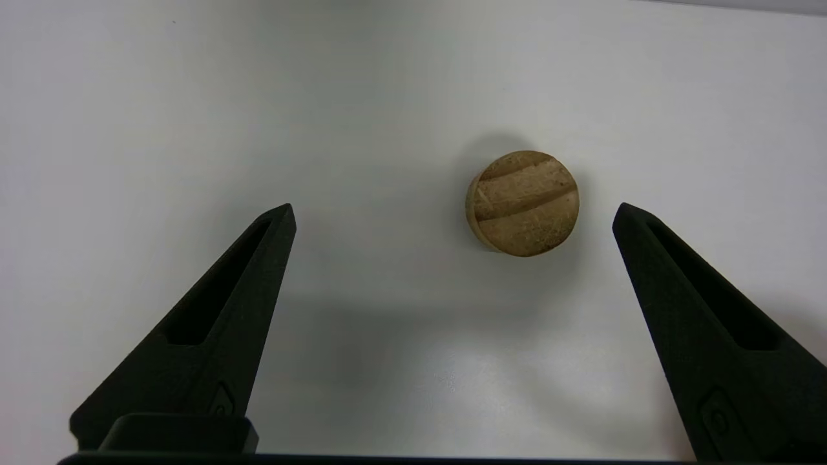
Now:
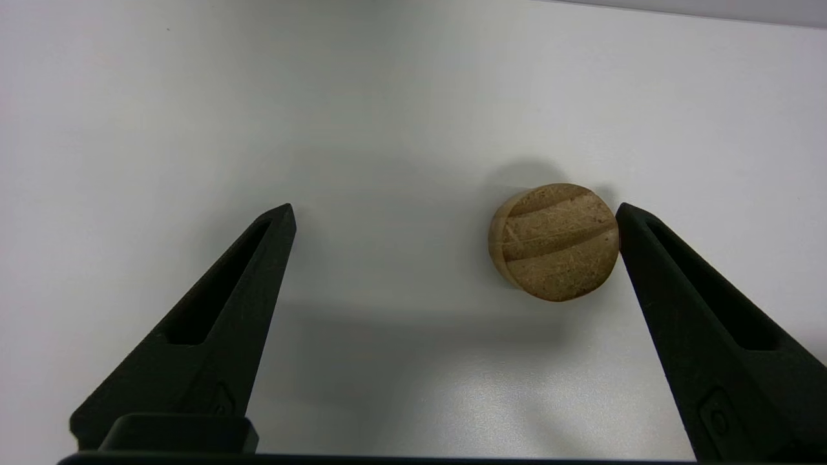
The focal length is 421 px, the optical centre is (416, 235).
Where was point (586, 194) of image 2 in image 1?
[549, 160]
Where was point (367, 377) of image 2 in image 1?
[361, 357]
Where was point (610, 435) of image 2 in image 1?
[596, 395]
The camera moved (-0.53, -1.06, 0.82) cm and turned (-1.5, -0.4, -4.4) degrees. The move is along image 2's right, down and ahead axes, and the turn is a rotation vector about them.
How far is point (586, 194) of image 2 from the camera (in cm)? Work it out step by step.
Same point in image 1: (549, 160)
Lens distortion: small
Corrected for the turn = (549, 160) rotated by (1.5, 0.4, 4.4) degrees = (559, 159)
Disparity in y = 159 - 194 = -35 px
Pixels from centre = 159 - 235 = -76 px
Depth = (focal length * move down - pixels from centre * move ahead) / disparity = (421 * (-1.06) - (-76) * 0.82) / (-35) = (-446.26 - (-62.32)) / (-35) = -383.94 / (-35) = 11.0 cm
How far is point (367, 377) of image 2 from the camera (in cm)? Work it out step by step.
Same point in image 1: (361, 357)
Lens distortion: small
Corrected for the turn = (361, 357) rotated by (1.5, 0.4, 4.4) degrees = (356, 341)
Disparity in y = 341 - 377 = -36 px
Pixels from centre = 341 - 235 = 106 px
Depth = (focal length * move down - pixels from centre * move ahead) / disparity = (421 * (-1.06) - 106 * 0.82) / (-36) = (-446.26 - 86.92) / (-36) = -533.18 / (-36) = 14.8 cm
